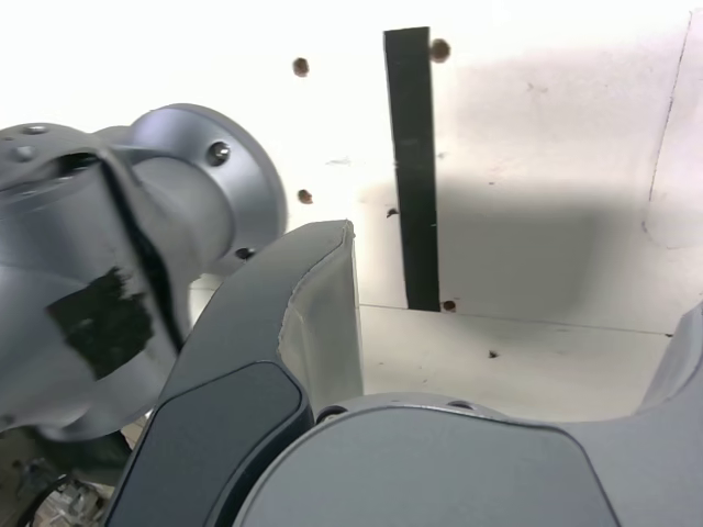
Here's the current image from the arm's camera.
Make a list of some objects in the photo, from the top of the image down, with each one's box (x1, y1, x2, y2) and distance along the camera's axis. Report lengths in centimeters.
1. black tape strip: [384, 27, 439, 312]; 18.9 cm
2. black tape strip: [46, 267, 154, 380]; 15.9 cm

